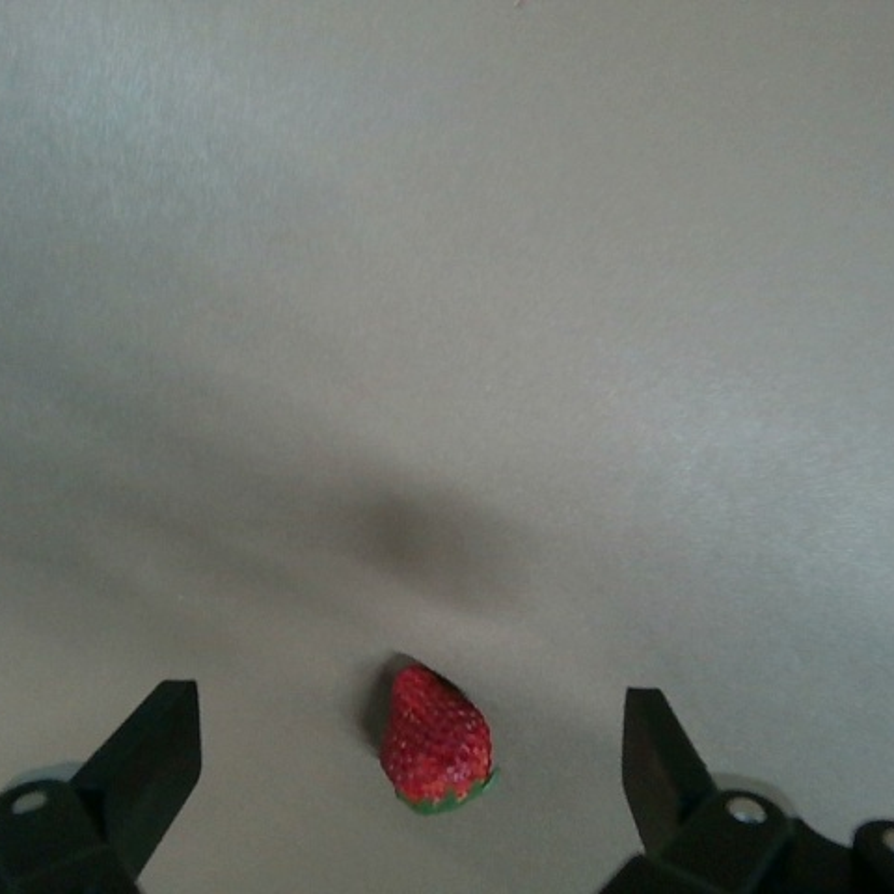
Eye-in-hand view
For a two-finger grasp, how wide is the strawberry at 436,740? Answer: 0.034 m.
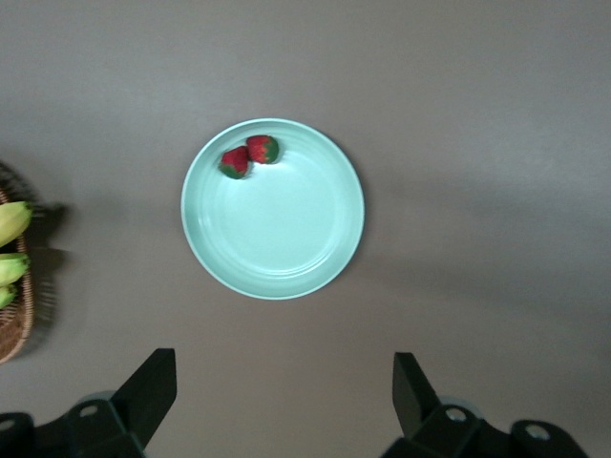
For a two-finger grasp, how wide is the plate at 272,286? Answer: 0.200 m.
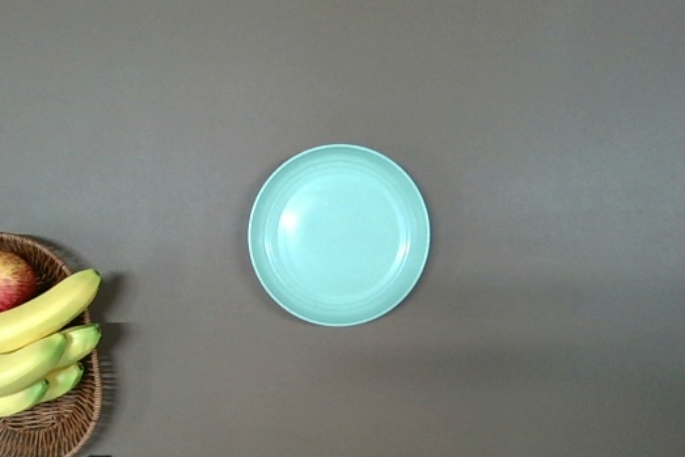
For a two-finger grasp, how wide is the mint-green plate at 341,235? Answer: 0.200 m.
